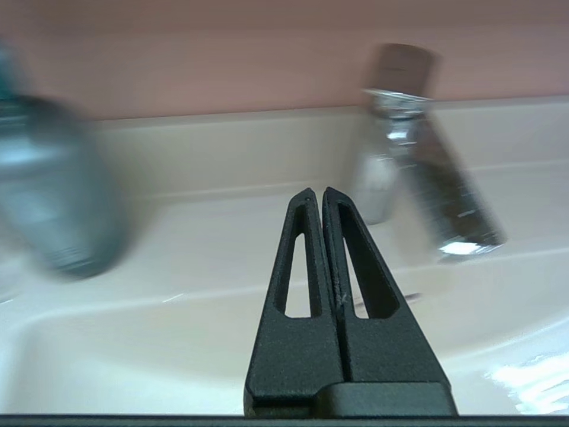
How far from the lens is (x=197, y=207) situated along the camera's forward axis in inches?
14.58

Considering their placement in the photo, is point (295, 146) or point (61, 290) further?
point (295, 146)

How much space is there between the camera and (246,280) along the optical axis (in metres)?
0.325

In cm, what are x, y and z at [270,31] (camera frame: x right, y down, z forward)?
(-1.1, -13.9, 29.5)

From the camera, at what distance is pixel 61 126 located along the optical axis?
0.793 feet

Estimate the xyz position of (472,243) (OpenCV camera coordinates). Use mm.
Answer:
(102, 16, 208)

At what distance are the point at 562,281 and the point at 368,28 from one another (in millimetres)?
303

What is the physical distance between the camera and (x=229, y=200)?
377 millimetres

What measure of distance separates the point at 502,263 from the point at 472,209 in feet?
0.537

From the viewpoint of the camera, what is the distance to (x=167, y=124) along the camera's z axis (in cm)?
32.9

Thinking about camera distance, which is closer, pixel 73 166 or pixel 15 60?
pixel 73 166

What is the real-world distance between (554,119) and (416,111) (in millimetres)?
220

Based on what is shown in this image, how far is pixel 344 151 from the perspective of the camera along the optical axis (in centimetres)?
37.4

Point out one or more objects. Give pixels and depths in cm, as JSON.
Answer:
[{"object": "faucet", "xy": [427, 166], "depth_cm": 25.8}]

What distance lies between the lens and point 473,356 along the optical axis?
388mm

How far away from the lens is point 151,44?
0.946 feet

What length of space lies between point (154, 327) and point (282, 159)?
0.189m

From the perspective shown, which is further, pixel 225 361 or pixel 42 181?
pixel 225 361
